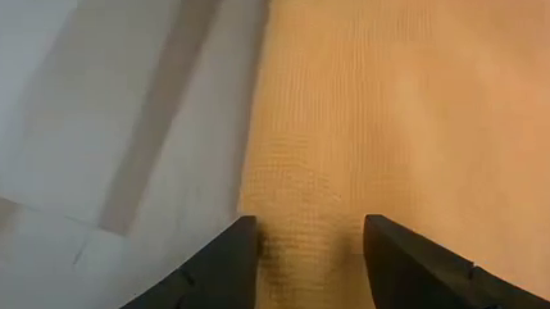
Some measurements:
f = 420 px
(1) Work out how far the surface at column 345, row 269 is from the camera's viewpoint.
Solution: 11 cm
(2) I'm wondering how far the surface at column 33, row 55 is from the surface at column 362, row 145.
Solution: 10 cm
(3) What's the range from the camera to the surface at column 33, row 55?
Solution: 12 cm
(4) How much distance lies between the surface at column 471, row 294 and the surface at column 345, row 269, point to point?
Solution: 5 cm
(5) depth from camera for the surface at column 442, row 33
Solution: 16 cm
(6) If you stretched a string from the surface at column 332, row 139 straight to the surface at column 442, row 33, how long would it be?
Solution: 7 cm
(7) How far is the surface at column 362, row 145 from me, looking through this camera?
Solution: 13 cm
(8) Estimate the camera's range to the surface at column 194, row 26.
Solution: 14 cm
